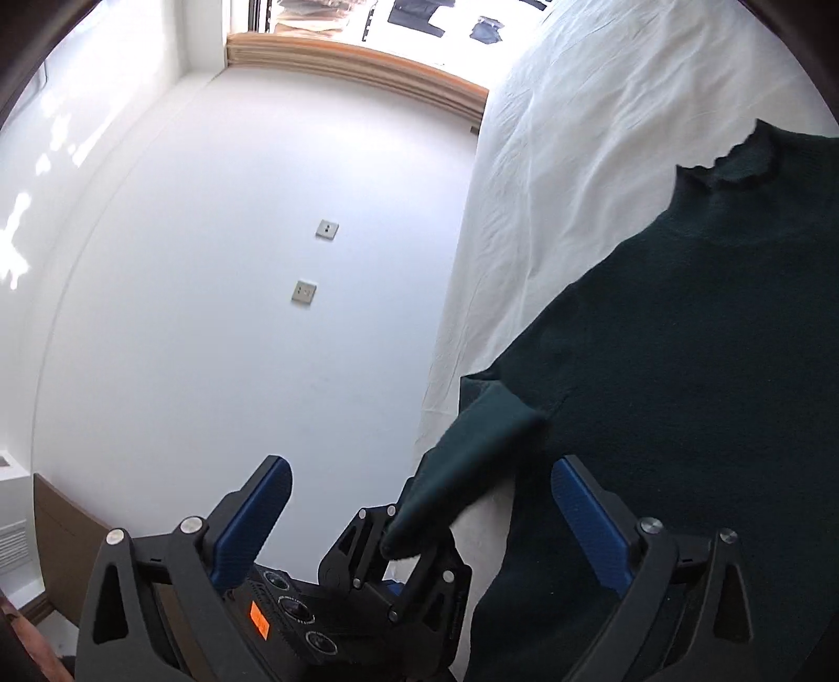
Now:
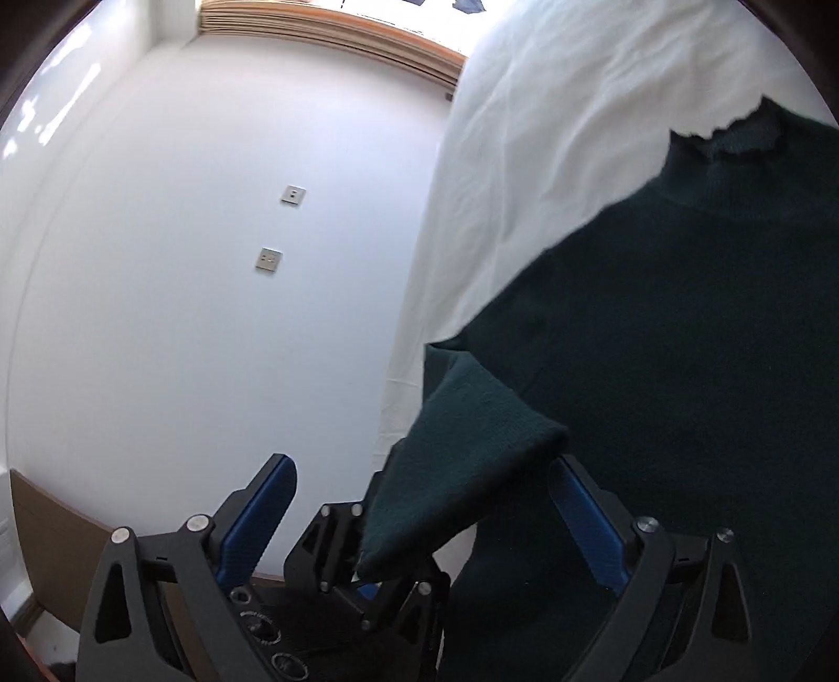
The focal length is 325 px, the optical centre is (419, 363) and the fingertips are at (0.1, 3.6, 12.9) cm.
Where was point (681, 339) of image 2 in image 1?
[689, 360]
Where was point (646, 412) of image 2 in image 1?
[658, 428]
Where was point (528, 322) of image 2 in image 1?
[554, 353]
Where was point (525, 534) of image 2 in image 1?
[550, 546]
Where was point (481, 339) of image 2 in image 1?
[512, 370]
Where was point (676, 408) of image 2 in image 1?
[684, 423]
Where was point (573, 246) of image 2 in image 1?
[594, 282]
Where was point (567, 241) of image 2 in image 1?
[588, 276]
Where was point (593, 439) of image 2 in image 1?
[612, 456]
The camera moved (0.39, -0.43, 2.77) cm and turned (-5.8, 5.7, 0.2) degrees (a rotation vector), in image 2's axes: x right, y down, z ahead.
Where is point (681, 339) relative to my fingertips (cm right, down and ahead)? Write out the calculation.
In image 1: (689, 360)
Lens distortion: too large to triangulate
Depth ≈ 14.0 cm
Right of the camera ≈ 15.0 cm
Down from the camera ≈ -1.4 cm
From the fingertips = (right, down, depth) − fingertips = (15.0, -1.4, 14.0) − (0.1, 3.6, 12.9) = (14.9, -5.0, 1.1) cm
Between the fingers? no
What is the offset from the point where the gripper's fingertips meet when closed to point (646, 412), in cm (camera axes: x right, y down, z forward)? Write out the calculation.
In image 1: (658, 428)
Lens distortion: too large to triangulate
Depth ≈ 15.5 cm
Right of the camera ≈ 13.3 cm
Down from the camera ≈ 2.9 cm
From the fingertips = (right, down, depth) − fingertips = (13.3, 2.9, 15.5) − (0.1, 3.6, 12.9) = (13.2, -0.7, 2.6) cm
Between the fingers? no
